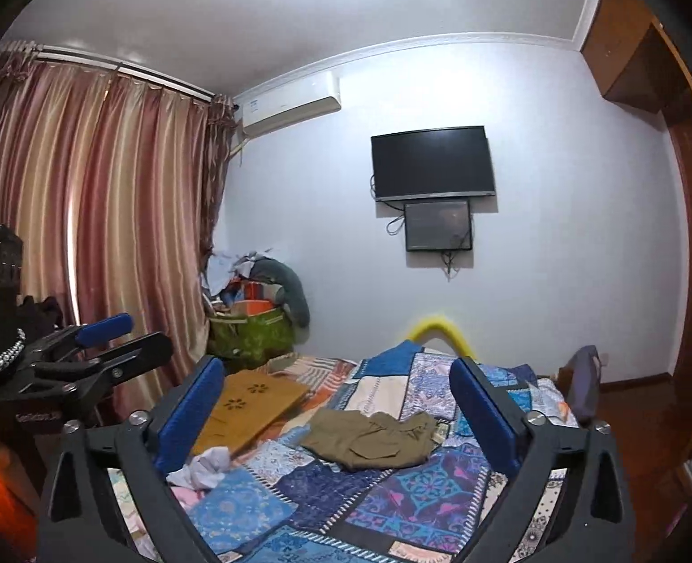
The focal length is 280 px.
i need the depth for pixel (127, 154)
A: 3 feet
B: 6 feet
C: 4 feet
D: 8 feet
C
i need the depth for pixel (561, 232)
A: 6 feet
B: 3 feet
C: 4 feet
D: 10 feet
C
i need the depth for pixel (177, 119)
A: 3 feet
B: 5 feet
B
i need the depth for pixel (215, 222)
A: 15 feet
B: 32 feet
C: 3 feet
D: 7 feet
D
i need the depth for pixel (422, 512)
Answer in feet. No need to be exact.
1 foot.
i need the depth for pixel (269, 84)
A: 10 feet
B: 6 feet
C: 4 feet
D: 2 feet
B
Quick check: how far is pixel (561, 232) from pixel (422, 512)?
A: 6 feet
B: 3 feet
A
